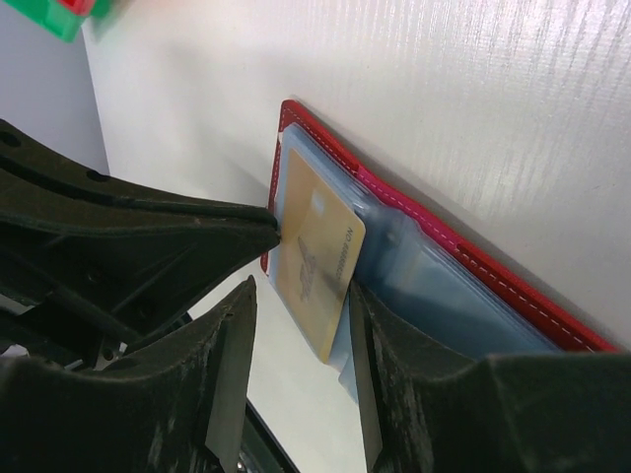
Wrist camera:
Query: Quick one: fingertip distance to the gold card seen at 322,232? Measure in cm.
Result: 2.4
